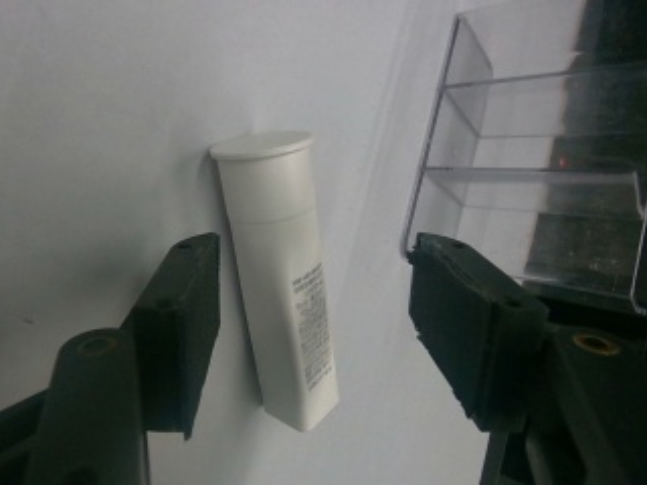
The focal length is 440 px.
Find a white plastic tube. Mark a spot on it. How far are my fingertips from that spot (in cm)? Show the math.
Where the fingertips would meet: pixel (310, 267), depth: about 11.2 cm
White plastic tube: pixel (284, 273), depth: about 11.6 cm
Ahead = object depth - fingertip depth = 11.6 - 11.2 = 0.4 cm
Right of the fingertips: about -0.7 cm
Down from the fingertips: about 0.2 cm
Straight-line distance = sqrt(ahead^2 + right^2 + down^2) = sqrt(0.4^2 + (-0.7)^2 + 0.2^2) = 0.8 cm
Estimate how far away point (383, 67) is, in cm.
17.7
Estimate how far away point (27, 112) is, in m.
0.09
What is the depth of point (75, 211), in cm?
9.7
